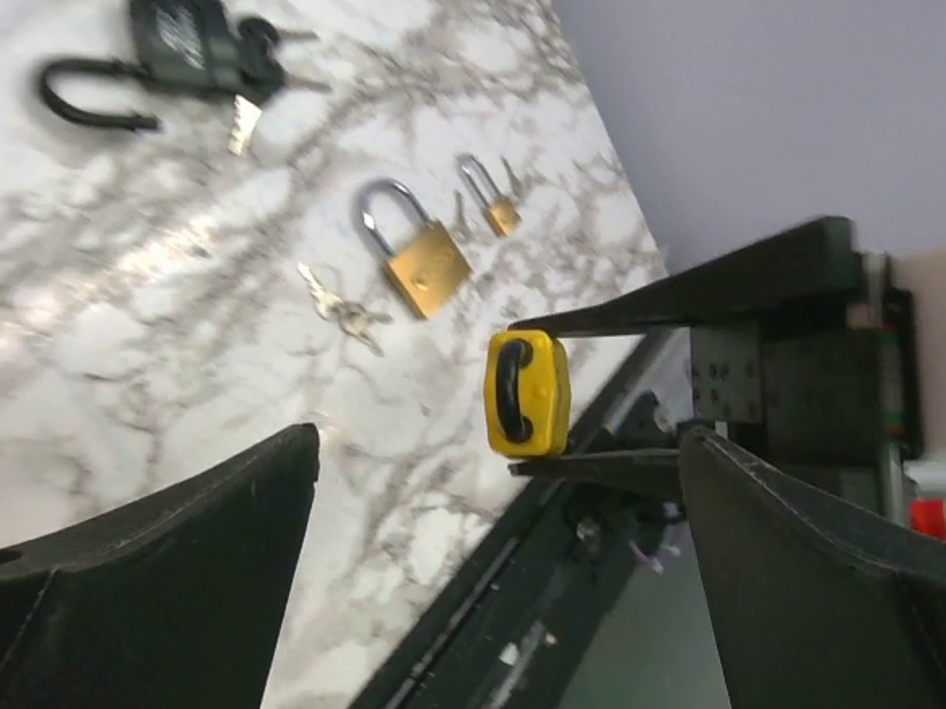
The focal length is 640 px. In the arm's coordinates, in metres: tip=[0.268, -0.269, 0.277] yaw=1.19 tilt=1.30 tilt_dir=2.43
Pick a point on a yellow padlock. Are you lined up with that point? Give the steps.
Yellow padlock: pixel (525, 374)
Going straight down, the gripper lands at: (121, 490)
Error right in the picture ≈ 0.057 m
Error up in the picture ≈ 0.033 m
Picture right, in the arm's axes = (cos(yaw), sin(yaw)) = (cos(1.19), sin(1.19)) = (0.372, 0.928)
Picture up, in the arm's axes = (-sin(yaw), cos(yaw)) = (-0.928, 0.372)
Move = error right × picture right + error up × picture up = 0.057 × (0.372, 0.928) + 0.033 × (-0.928, 0.372) = (-0.009, 0.065) m
Target = tip + move = (0.268, -0.269) + (-0.009, 0.065) = (0.259, -0.204) m
Distance to move = √((-0.009)² + 0.065²) = 0.066 m
Lined up (within 0.02 m)? 0.066 ≥ 0.02, so no
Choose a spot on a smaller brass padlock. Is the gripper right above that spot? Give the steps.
Smaller brass padlock: pixel (428, 270)
Going straight down, the gripper lands at: (121, 490)
Error right in the picture ≈ 0.174 m
Error up in the picture ≈ 0.169 m
Picture right, in the arm's axes = (cos(yaw), sin(yaw)) = (cos(1.19), sin(1.19)) = (0.372, 0.928)
Picture up, in the arm's axes = (-sin(yaw), cos(yaw)) = (-0.928, 0.372)
Move = error right × picture right + error up × picture up = 0.174 × (0.372, 0.928) + 0.169 × (-0.928, 0.372) = (-0.092, 0.224) m
Target = tip + move = (0.268, -0.269) + (-0.092, 0.224) = (0.176, -0.045) m
Distance to move = √((-0.092)² + 0.224²) = 0.242 m
Lined up (within 0.02 m)? 0.242 ≥ 0.02, so no
